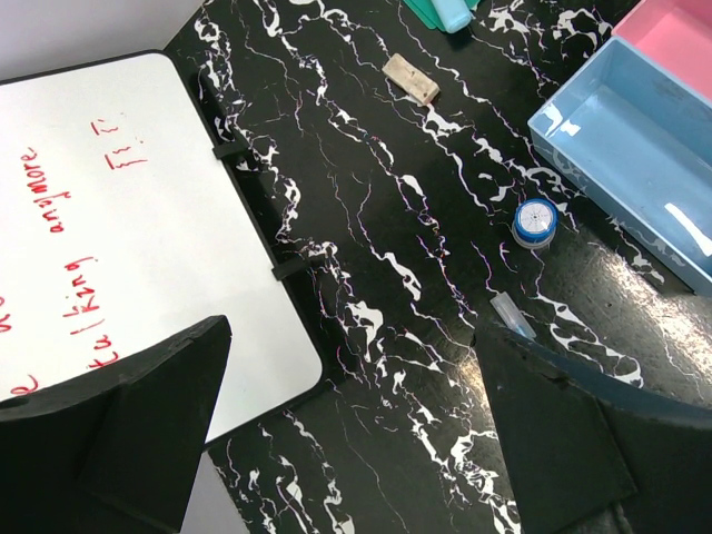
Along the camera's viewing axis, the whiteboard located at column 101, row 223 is 39.8 cm out.
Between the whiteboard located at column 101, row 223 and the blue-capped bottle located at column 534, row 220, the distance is 37.3 cm.
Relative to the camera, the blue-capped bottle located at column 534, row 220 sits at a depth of 30.0 cm.
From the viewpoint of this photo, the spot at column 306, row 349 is 38.7 cm away.
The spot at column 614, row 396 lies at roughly 8.2 cm from the camera.
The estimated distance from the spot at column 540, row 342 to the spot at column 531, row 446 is 27.0 cm.
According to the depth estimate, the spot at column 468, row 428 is 36.9 cm from the camera.
